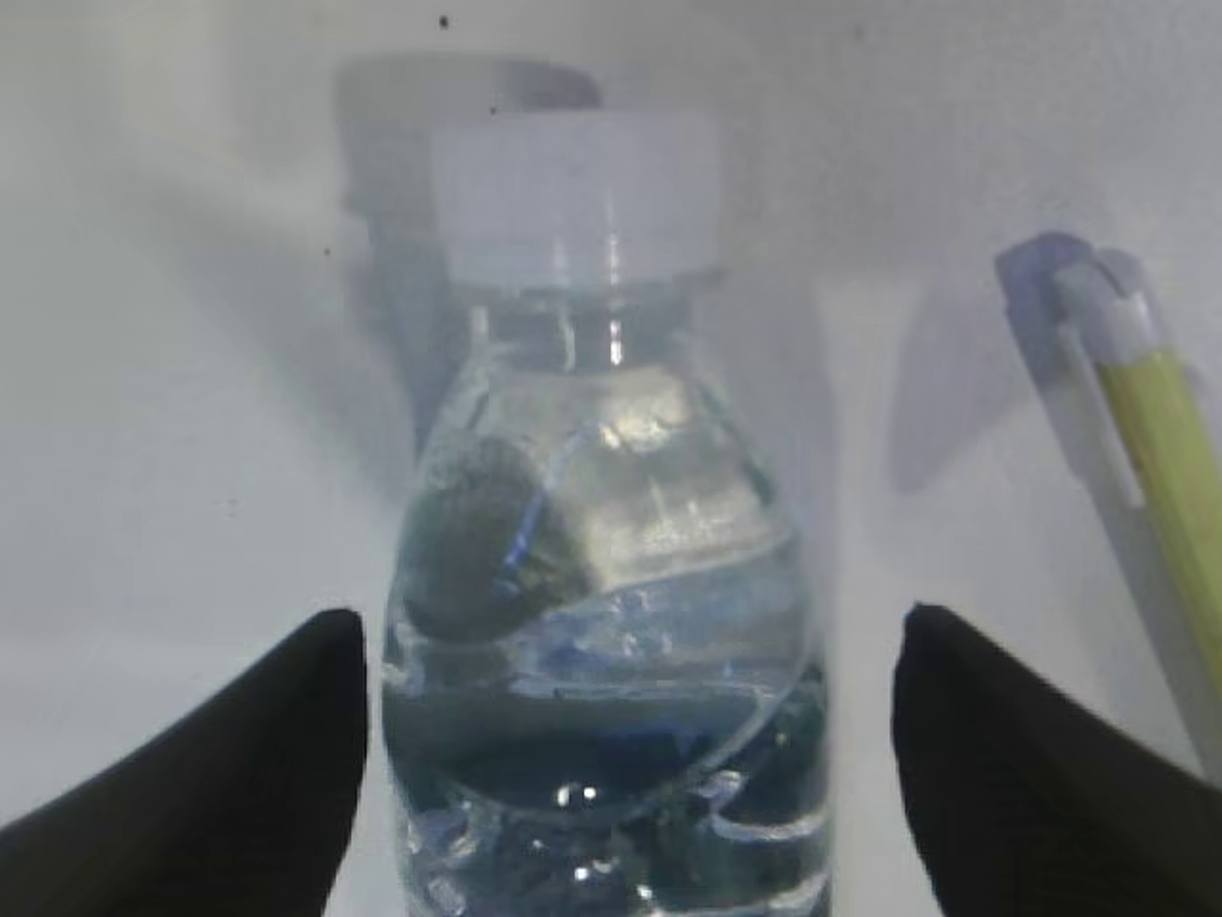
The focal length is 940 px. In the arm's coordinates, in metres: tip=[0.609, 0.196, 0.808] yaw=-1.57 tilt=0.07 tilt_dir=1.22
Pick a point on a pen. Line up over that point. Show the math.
Pen: pixel (1117, 339)
Where the gripper would land: (639, 559)
Gap right in the image ≈ 0.065 m
Gap up in the image ≈ 0.039 m
Image right, in the arm's axes = (cos(yaw), sin(yaw)) = (cos(-1.57), sin(-1.57)) = (0.001, -1.000)
Image up, in the arm's axes = (-sin(yaw), cos(yaw)) = (1.000, 0.001)
Move = gap right × image right + gap up × image up = 0.065 × (0.001, -1.000) + 0.039 × (1.000, 0.001) = (0.039, -0.065) m
New position = tip + move = (0.609, 0.196) + (0.039, -0.065) = (0.648, 0.131) m
Length of the move = √(0.039² + (-0.065)²) = 0.076 m
Already lined up (within 0.02 m)? 0.076 ≥ 0.02, so no
